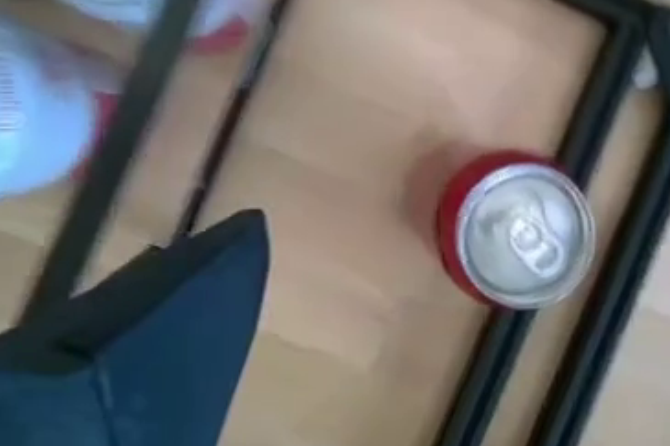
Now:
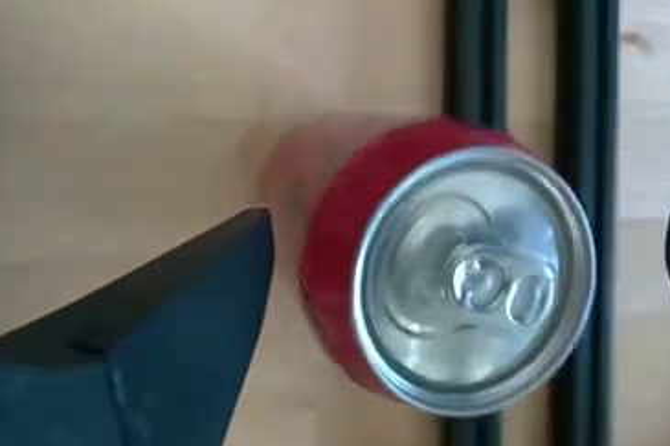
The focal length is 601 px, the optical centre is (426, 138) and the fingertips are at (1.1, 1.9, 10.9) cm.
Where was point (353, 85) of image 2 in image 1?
[499, 132]
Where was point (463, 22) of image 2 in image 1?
[582, 122]
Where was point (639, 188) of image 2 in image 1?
[666, 292]
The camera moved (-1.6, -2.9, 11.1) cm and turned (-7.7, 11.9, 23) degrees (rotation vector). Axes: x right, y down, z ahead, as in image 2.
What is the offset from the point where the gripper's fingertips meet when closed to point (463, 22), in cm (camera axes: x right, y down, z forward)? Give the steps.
In image 1: (582, 122)
Lens distortion: small
With the camera's turn undone = (582, 122) rotated by (7.7, -11.9, -23) degrees = (424, 9)
Parallax in x = 424 - 463 = -39 px
Pixels from centre = 424 - 426 = -2 px
Depth = (focal length * move right - pixels from centre * move ahead) / parallax = (601 * (-1.6) - (-2) * 11.1) / (-39) = (-961.6 - (-22.2)) / (-39) = -939.4 / (-39) = 24.1 cm
Right of the camera = (x - centre x) * depth / focal length = (463 - 426) * 24.1 / 601 = 1.5 cm
Down from the camera = (y - centre y) * depth / focal length = (22 - 138) * 24.1 / 601 = -4.7 cm
Offset = (right, down, depth) - fingertips = (1.5, -4.7, 24.1) - (1.1, 1.9, 10.9) = (0.4, -6.6, 13.2) cm
Would the fingertips close on that exact spot? no
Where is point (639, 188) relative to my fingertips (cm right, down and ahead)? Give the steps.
In image 1: (666, 292)
Lens distortion: small
With the camera's turn undone = (666, 292) rotated by (7.7, -11.9, -23) degrees = (553, 130)
Parallax in x = 553 - 639 = -86 px
Pixels from centre = 553 - 426 = 127 px
Depth = (focal length * move right - pixels from centre * move ahead) / parallax = (601 * (-1.6) - 127 * 11.1) / (-86) = (-961.6 - 1409.7) / (-86) = -2371.3 / (-86) = 27.6 cm
Right of the camera = (x - centre x) * depth / focal length = (639 - 426) * 27.6 / 601 = 9.8 cm
Down from the camera = (y - centre y) * depth / focal length = (188 - 138) * 27.6 / 601 = 2.3 cm
Offset = (right, down, depth) - fingertips = (9.8, 2.3, 27.6) - (1.1, 1.9, 10.9) = (8.7, 0.4, 16.7) cm
Would the fingertips close on that exact spot? no
